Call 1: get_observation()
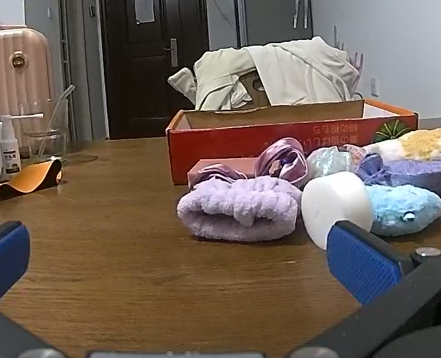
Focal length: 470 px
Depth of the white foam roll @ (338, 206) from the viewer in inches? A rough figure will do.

14 inches.

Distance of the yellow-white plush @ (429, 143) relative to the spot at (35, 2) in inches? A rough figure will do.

124 inches.

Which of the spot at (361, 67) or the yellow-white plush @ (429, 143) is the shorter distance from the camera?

The yellow-white plush @ (429, 143).

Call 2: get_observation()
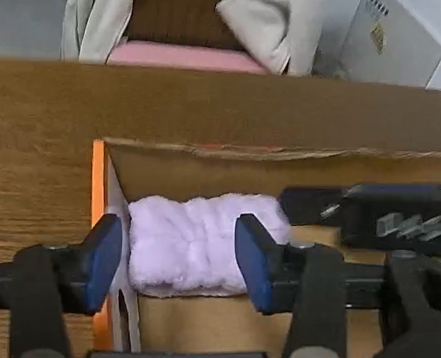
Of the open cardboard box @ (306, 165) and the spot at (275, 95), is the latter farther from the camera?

Yes.

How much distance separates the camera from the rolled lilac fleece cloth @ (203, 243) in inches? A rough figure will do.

10 inches.

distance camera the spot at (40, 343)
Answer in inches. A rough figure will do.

3 inches.

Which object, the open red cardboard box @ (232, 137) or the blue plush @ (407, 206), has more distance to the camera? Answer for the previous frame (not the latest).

The open red cardboard box.

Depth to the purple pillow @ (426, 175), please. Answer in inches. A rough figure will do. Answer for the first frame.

17 inches.

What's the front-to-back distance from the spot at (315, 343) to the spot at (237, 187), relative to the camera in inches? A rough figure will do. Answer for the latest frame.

9 inches.

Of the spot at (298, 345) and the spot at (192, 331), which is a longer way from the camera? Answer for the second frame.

The spot at (192, 331).

